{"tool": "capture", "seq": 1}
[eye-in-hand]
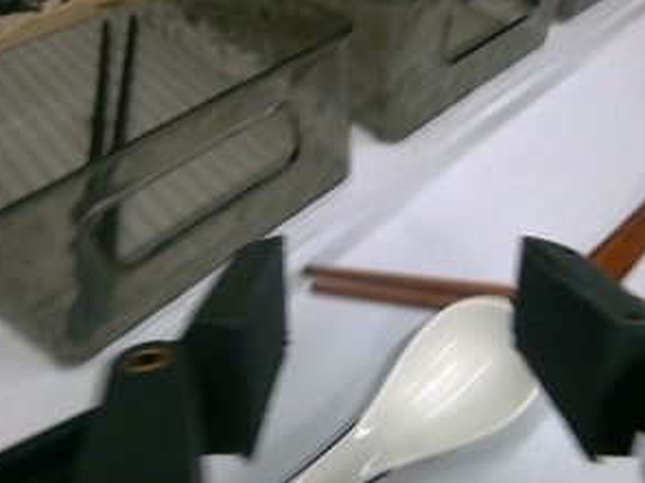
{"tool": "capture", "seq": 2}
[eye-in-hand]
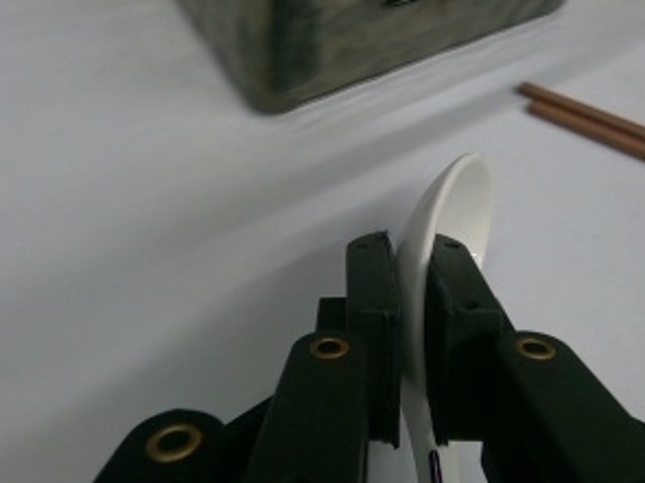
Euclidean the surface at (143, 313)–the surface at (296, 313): 4 centimetres
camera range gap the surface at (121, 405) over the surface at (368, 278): 3 centimetres
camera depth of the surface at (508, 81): 17 centimetres
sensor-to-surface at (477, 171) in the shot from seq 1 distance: 23 centimetres
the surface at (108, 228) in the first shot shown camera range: 22 centimetres
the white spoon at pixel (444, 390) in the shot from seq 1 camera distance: 16 centimetres
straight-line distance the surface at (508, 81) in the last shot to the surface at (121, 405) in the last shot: 17 centimetres
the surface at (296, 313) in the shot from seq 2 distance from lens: 13 centimetres
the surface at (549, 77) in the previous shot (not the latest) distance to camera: 28 centimetres
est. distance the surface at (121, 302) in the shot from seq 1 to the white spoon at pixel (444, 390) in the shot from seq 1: 12 centimetres
